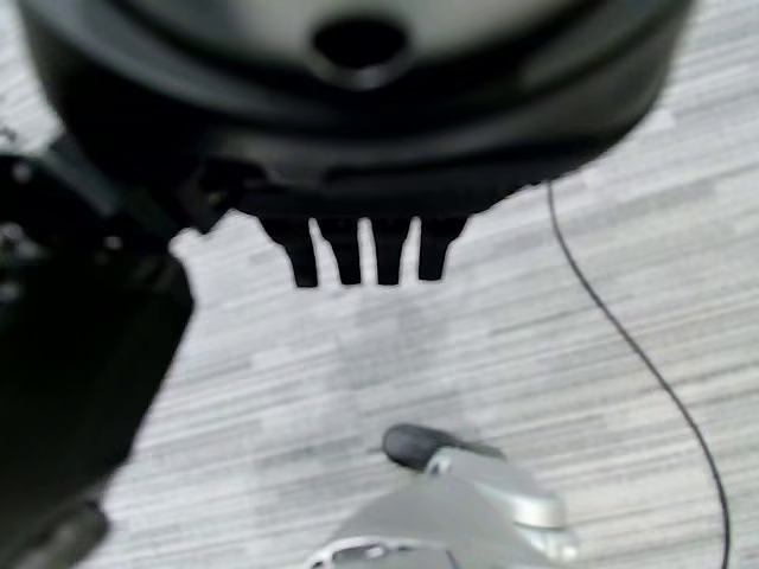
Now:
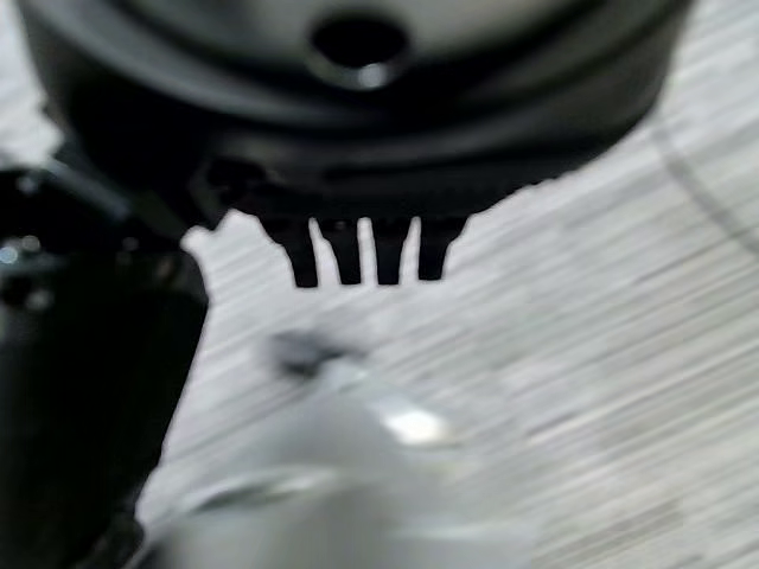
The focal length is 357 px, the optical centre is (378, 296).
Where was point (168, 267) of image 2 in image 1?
on the gripper
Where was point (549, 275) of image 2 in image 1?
[408, 308]
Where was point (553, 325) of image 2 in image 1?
[402, 353]
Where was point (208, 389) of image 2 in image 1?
hidden
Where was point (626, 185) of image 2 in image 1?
[493, 237]
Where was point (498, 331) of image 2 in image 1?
[356, 350]
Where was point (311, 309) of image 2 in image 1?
[207, 302]
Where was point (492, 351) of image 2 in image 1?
[347, 366]
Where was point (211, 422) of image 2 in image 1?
hidden
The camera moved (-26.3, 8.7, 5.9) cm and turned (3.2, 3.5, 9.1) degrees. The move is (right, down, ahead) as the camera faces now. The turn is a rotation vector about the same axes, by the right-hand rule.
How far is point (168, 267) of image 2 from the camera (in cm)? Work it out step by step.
Same point in image 1: it moves with the camera, so can't triangulate
Depth by eye ~ 7.3 cm
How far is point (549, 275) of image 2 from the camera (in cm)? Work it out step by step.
Same point in image 1: (408, 308)
Lens distortion: small
With the camera's turn undone = (408, 308) rotated by (-3.2, -3.5, -9.1) degrees = (389, 325)
Disparity in x = 389 - 549 = -160 px
Pixels from centre = 389 - 378 = 11 px
Depth = (focal length * move right - pixels from centre * move ahead) / disparity = (357 * (-26.3) - 11 * 5.9) / (-160) = (-9389.1 - 64.9) / (-160) = -9454 / (-160) = 59.1 cm
